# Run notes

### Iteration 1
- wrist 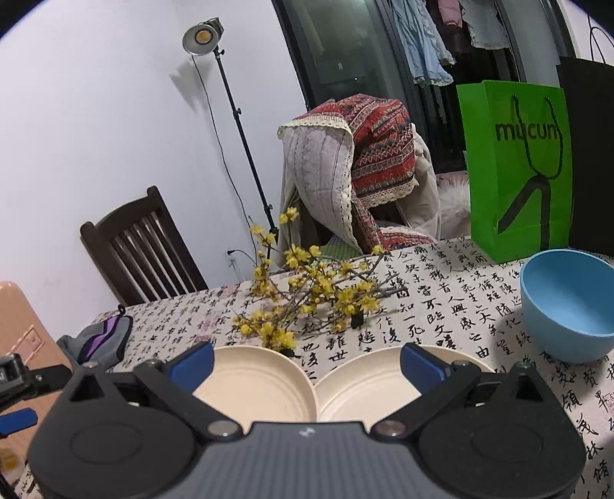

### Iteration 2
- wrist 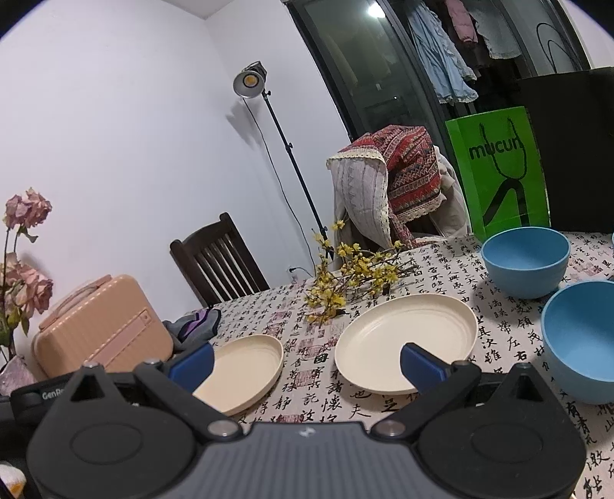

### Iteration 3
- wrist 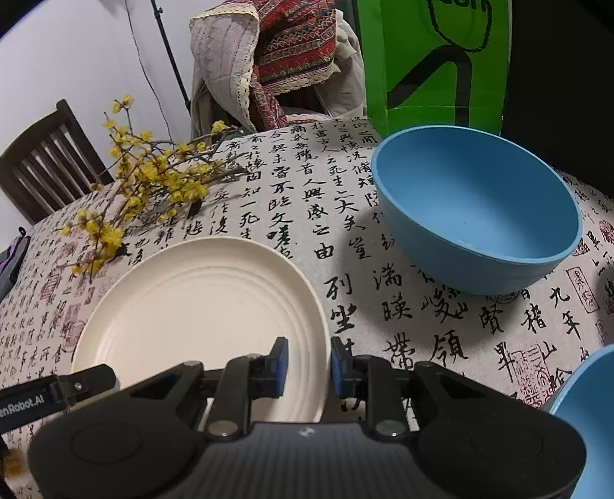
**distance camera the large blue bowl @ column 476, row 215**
Its depth is about 0.217 metres.

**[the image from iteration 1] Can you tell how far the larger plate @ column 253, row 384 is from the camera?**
It's 0.274 metres away.

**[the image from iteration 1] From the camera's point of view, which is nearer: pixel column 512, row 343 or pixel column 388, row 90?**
Pixel column 512, row 343 is closer to the camera.

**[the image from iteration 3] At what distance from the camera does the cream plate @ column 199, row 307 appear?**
It's about 0.193 metres away.

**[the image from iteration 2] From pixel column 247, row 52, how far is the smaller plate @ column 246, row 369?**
Approximately 2.082 metres.

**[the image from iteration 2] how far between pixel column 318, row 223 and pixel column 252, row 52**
Best guess: 1.371 metres.

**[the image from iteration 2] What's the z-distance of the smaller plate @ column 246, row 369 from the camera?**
0.489 metres.

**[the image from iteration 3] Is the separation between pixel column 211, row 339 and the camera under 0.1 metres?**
No

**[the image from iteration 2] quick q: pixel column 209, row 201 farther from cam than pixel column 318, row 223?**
No

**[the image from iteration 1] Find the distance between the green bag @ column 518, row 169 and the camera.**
That's 0.303 metres.

